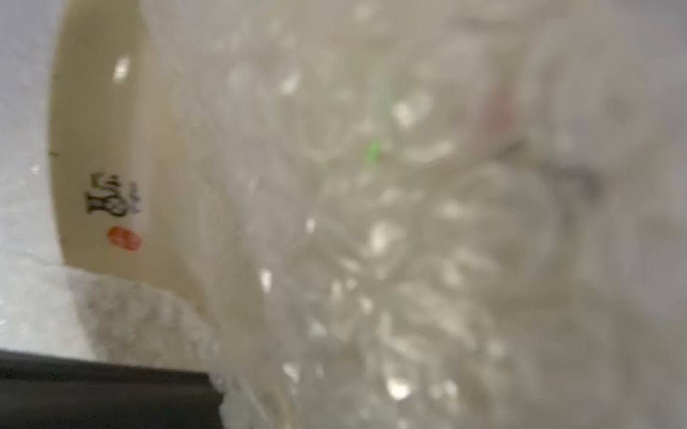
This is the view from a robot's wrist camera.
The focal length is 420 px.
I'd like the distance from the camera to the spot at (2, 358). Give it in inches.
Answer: Approximately 2.5 inches.
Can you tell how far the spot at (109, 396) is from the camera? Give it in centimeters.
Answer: Depth: 6.8 centimeters.
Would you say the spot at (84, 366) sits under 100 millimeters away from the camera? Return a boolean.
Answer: True
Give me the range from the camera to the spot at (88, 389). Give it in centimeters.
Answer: I'd estimate 6.7 centimeters.
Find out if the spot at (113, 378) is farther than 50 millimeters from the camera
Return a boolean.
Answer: True
